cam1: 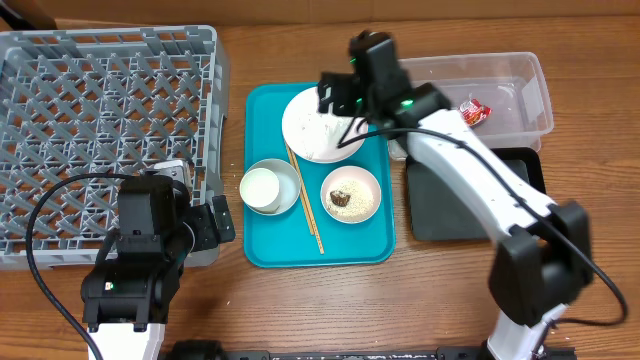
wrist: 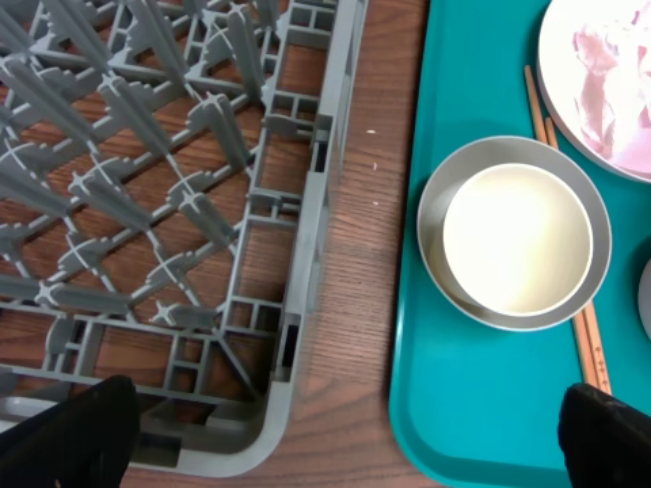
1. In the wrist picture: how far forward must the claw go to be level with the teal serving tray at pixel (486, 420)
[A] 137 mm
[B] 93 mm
A
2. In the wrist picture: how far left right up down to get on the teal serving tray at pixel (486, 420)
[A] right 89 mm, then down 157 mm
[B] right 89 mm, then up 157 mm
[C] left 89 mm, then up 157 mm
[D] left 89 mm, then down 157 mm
A
